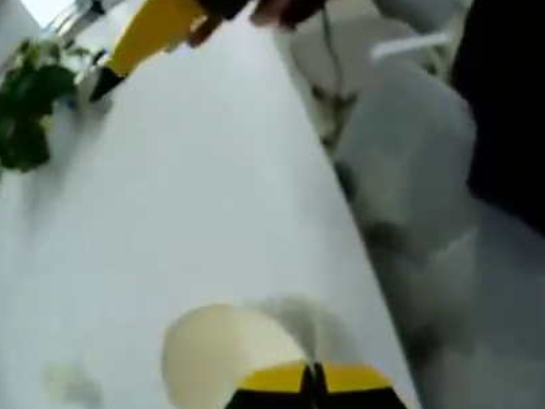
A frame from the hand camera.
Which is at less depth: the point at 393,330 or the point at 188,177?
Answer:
point at 393,330
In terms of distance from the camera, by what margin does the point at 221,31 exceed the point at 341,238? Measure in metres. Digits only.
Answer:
0.278
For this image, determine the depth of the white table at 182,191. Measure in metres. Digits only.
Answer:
0.408
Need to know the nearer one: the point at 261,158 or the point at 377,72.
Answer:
point at 377,72
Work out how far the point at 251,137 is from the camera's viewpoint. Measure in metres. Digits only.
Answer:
0.410
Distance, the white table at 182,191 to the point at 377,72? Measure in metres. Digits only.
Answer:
0.301
